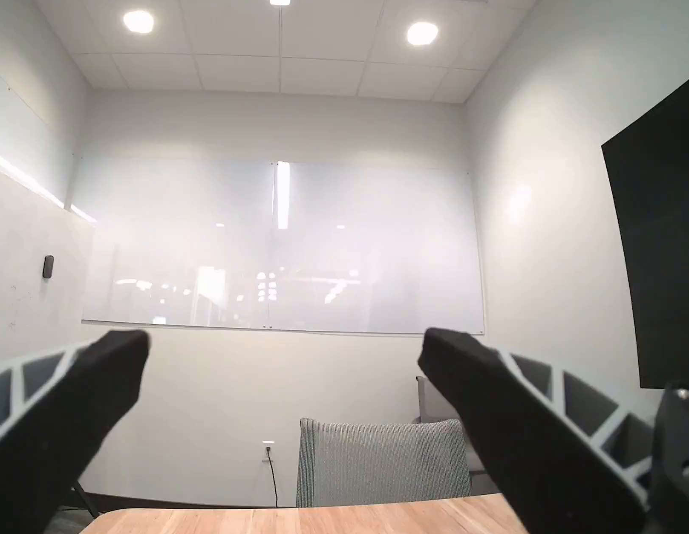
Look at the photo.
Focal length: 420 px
Prompt: Could you estimate how far point 142,180 is from the camera (centimeters)? Round it. Tell me briefly.
Response: Roughly 285 cm from the viewpoint.

Prompt: Of point 132,128 and point 650,258, which one is farther from the camera? Tell me briefly.
Response: Point 132,128 lies farther out.

Prompt: camera distance: point 327,63 less than point 398,132? (yes/no)
Response: yes

Prompt: What's the distance from my viewpoint to point 402,284 (centimeters)? Round it. Tell me briefly.
Response: Approximately 296 cm.

Prompt: distance from camera to point 448,306 (centimeters)? Round it. Tell me briefly.
Response: It's roughly 296 cm from the lens.

